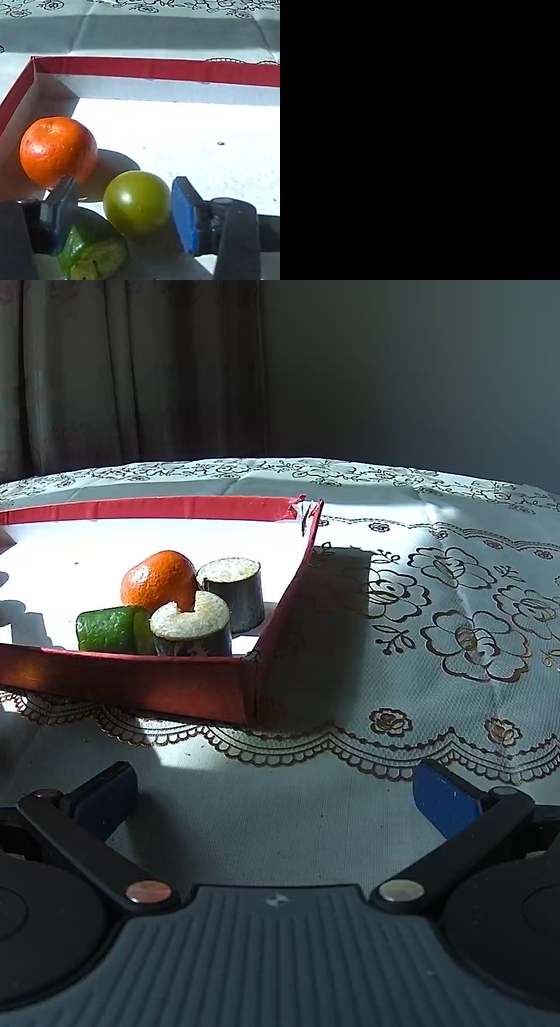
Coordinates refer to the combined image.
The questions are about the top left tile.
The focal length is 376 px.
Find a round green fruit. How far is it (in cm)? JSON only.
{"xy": [138, 201], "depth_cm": 16.9}
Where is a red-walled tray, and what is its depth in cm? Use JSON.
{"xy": [187, 68], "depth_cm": 27.6}
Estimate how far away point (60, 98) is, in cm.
28.7
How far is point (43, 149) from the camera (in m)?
0.197
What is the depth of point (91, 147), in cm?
20.8
